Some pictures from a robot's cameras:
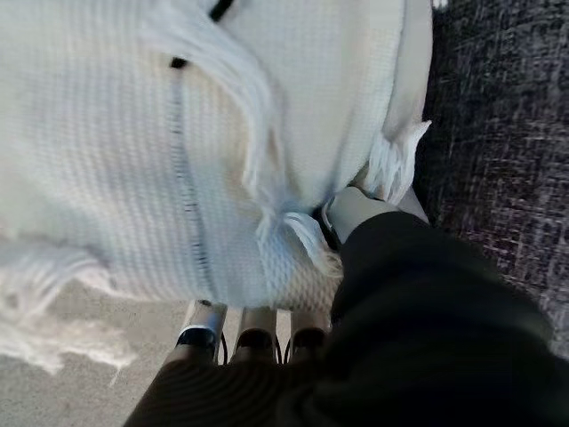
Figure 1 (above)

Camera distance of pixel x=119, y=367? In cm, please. 36.9 cm.
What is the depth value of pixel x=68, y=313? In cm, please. 34.4 cm.
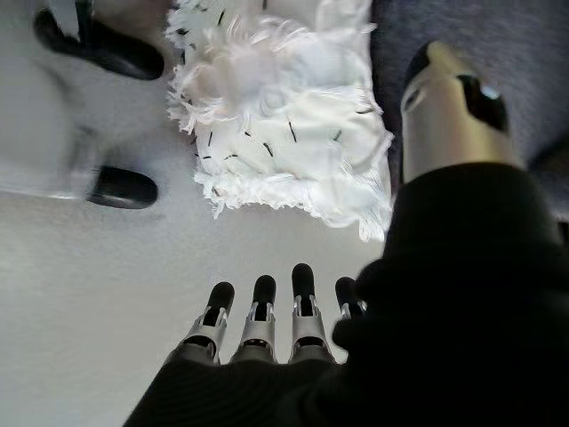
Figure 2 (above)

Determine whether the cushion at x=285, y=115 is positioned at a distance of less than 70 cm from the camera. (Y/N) Y.
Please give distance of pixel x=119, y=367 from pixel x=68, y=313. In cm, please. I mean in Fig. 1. 9.9 cm.
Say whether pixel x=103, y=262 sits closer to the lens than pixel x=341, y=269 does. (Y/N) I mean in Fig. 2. Y.
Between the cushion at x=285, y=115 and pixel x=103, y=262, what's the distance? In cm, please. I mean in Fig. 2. 43.5 cm.
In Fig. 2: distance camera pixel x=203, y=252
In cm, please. 58.6 cm.
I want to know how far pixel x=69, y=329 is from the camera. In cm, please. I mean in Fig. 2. 48.8 cm.
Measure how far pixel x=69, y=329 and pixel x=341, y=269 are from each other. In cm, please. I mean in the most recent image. 59.2 cm.
